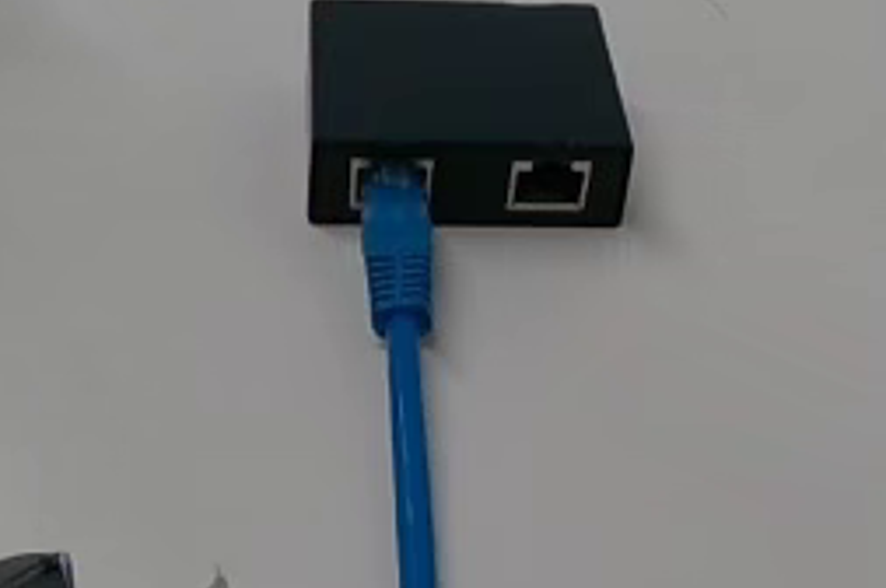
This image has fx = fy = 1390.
Operator: How wide is the small black box near (485, 92) from the gripper's point of view?
Robot: 0.052 metres.
